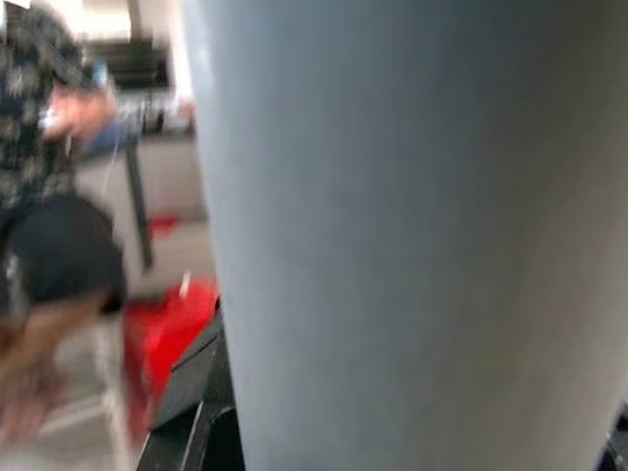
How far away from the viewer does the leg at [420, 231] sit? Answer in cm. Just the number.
5
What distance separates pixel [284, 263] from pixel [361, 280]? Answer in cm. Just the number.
1
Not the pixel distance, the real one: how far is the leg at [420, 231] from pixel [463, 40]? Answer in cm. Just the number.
2
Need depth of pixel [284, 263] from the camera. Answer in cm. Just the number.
5
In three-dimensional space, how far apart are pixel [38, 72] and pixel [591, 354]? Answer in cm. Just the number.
119
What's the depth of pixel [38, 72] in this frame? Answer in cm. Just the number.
100
